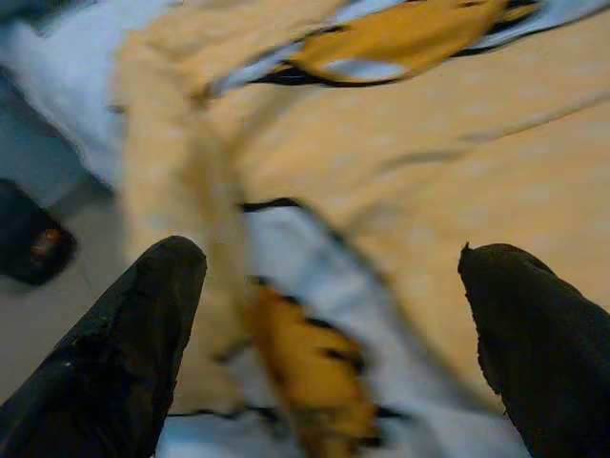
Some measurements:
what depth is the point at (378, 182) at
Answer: 0.202 m
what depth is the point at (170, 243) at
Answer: 0.093 m
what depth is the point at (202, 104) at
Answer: 0.283 m
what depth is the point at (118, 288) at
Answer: 0.074 m
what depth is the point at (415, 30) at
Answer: 0.256 m
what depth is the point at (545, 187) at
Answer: 0.165 m
